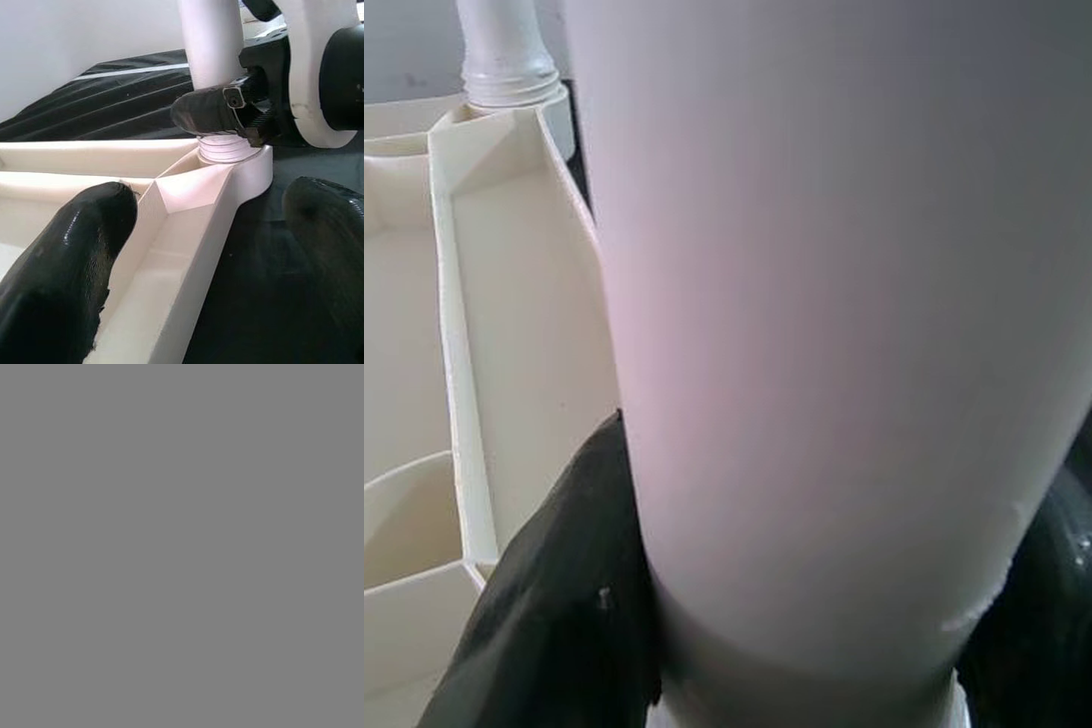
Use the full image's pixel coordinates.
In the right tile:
### what is distance between the spot at pixel (986, 205) and the leg @ (860, 304)
Report lengths in cm.
1.1cm

### How far away does the spot at pixel (947, 693) sit from the point where this was shot?
a: 11.4cm
b: 6.7cm
b

### Please report the distance between the lens and the spot at pixel (733, 692).
a: 6.3cm
b: 2.9cm
c: 13.9cm
a

### Distance between the spot at pixel (657, 706) and the spot at pixel (693, 625) please
Report lengths in cm.
1.9cm

### Of the spot at pixel (657, 706) and the spot at pixel (986, 205), which is a longer way from the camera?
a: the spot at pixel (986, 205)
b: the spot at pixel (657, 706)
b

